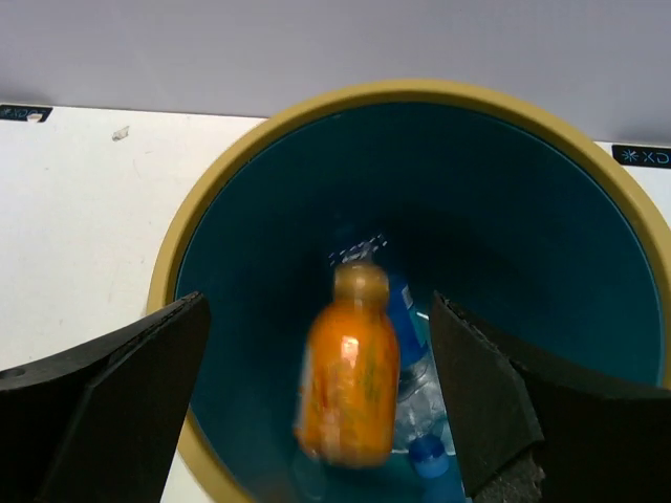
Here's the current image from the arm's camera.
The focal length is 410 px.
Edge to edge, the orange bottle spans 0.059 m.
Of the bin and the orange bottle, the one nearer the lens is the orange bottle.
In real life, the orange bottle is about 0.125 m long.
